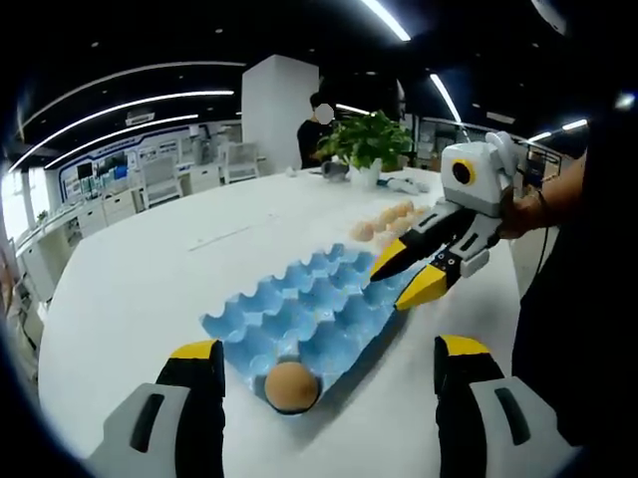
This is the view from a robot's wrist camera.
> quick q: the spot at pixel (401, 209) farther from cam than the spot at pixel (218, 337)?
yes
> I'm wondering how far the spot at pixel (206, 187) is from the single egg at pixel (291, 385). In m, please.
2.724
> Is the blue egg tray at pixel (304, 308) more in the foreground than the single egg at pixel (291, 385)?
no
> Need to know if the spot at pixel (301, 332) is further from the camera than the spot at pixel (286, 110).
no
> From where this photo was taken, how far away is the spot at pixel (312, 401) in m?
0.120
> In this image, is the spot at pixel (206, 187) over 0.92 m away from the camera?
yes
